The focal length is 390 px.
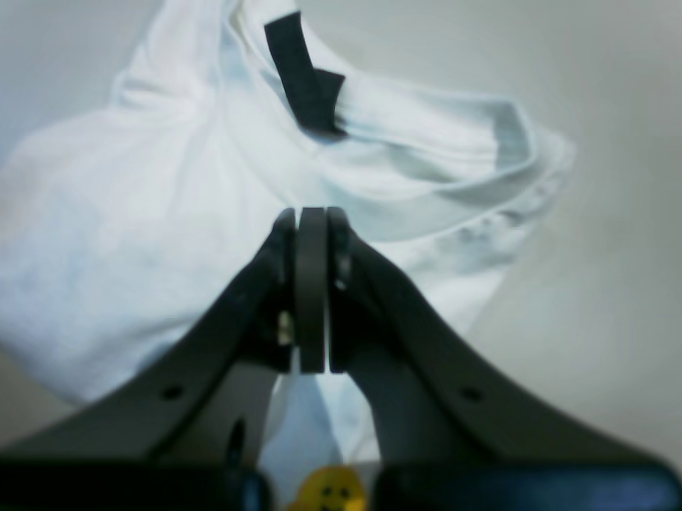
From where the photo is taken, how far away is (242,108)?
182 mm

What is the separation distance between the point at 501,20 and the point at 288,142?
14.0 cm

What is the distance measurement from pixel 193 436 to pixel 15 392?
6.56 inches

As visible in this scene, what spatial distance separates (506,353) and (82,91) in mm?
239

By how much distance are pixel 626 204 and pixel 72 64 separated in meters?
0.289

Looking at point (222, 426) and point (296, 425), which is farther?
point (296, 425)

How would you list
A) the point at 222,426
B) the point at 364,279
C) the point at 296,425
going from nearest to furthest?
the point at 222,426 → the point at 364,279 → the point at 296,425

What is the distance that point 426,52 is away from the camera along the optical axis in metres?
0.204

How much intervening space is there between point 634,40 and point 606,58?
0.023 meters

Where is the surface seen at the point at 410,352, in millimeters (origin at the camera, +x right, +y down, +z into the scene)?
(12, 16, 65)

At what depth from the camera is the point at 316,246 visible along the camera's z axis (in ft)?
0.306

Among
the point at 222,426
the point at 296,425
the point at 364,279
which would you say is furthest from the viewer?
the point at 296,425

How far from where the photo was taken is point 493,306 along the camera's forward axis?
0.192 metres

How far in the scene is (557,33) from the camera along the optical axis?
21.5 centimetres

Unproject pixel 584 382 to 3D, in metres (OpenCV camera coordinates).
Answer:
(0.122, 0.064, 0.193)

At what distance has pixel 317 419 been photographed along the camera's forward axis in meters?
0.175

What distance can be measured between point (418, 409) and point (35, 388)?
0.179 meters

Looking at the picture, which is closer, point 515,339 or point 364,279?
point 364,279

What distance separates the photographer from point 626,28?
8.70 inches

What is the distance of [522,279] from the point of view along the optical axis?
196 millimetres

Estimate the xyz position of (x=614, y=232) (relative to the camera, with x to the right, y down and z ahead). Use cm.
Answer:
(14.5, -1.2, 20.5)

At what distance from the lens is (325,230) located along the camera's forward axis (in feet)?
0.322
